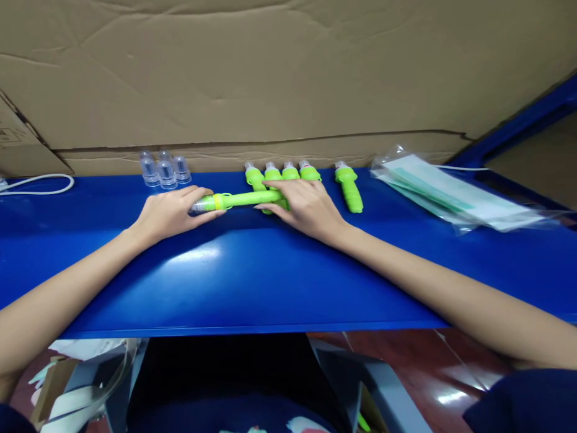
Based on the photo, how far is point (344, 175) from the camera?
47.4cm

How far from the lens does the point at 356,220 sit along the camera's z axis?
0.46 metres

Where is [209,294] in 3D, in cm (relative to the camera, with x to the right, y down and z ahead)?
(-9.6, 13.3, 23.8)

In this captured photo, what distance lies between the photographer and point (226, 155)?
1.353 feet

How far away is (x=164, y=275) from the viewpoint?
0.23 m

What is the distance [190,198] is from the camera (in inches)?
9.25

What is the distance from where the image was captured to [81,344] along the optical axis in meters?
0.50

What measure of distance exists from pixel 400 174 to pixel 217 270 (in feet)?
1.49

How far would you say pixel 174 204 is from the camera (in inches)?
8.69

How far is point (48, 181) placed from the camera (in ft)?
0.86

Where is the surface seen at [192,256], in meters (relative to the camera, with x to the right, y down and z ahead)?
(-0.135, 0.079, 0.267)

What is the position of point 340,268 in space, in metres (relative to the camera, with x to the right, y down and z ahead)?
(0.062, 0.091, 0.313)

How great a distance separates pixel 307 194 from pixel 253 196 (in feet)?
0.23

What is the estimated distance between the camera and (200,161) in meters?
0.40

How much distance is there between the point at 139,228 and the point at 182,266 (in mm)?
94

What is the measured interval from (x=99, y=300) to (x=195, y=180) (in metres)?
0.37
